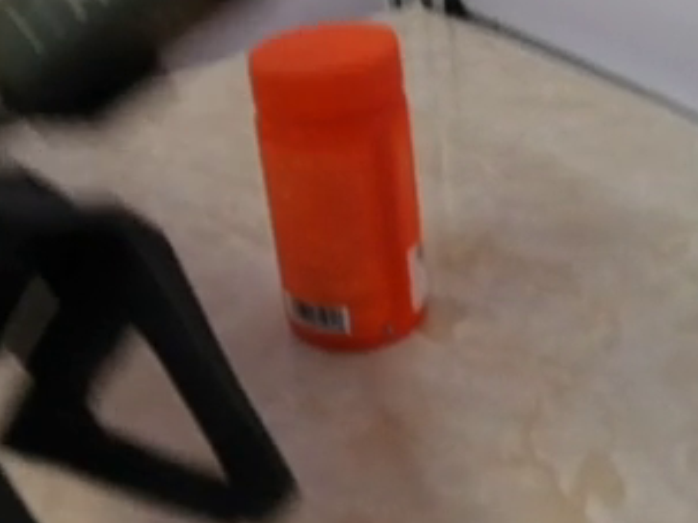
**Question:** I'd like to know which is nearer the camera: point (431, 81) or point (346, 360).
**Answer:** Point (346, 360), it seems.

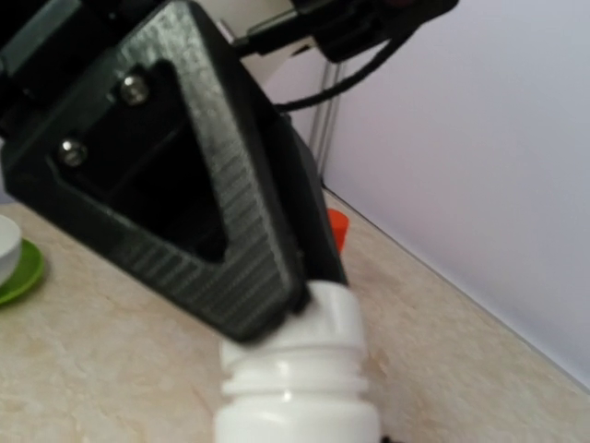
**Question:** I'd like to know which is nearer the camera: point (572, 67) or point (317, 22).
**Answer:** Point (317, 22), it seems.

